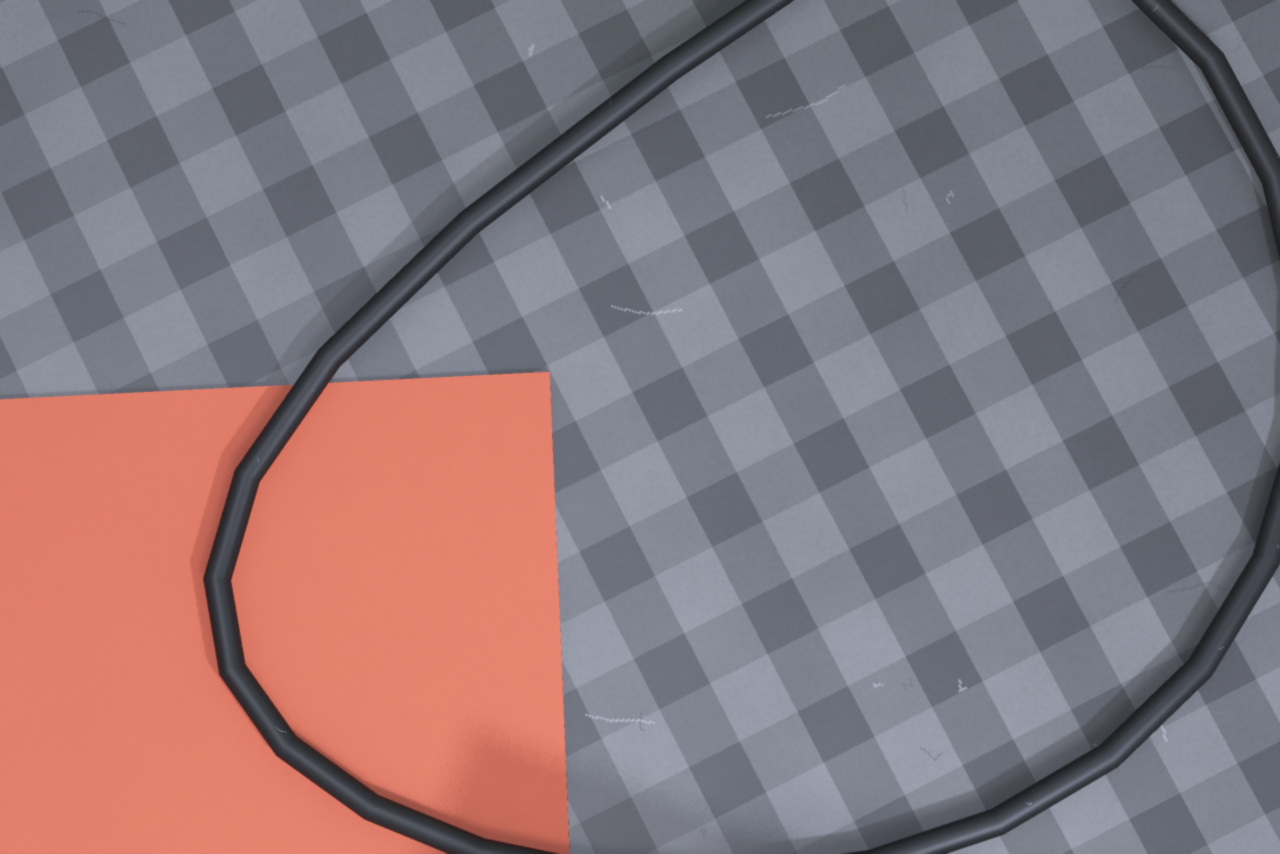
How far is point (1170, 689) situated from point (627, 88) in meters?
0.139

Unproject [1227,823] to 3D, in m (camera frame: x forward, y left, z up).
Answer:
(0.521, -0.099, -0.067)

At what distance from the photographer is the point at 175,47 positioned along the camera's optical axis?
550 mm

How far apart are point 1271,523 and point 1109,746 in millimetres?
47

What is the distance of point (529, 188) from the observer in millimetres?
539

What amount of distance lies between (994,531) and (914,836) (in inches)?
2.14

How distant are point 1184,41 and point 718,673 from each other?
5.38 inches

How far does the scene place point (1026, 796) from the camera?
0.517 m

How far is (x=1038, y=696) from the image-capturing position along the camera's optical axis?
1.725 ft

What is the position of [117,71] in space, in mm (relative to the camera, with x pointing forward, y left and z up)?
(550, 93, 63)

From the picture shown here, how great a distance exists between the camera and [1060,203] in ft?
1.775

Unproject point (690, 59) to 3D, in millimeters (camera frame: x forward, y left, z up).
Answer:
(542, -9, 64)

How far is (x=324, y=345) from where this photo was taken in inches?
21.05

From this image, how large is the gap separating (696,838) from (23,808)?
0.374 feet

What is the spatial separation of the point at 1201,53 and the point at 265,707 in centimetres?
19.7

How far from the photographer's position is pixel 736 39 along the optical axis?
544 mm

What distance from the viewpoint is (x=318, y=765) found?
52.1cm

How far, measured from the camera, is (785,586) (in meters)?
0.530
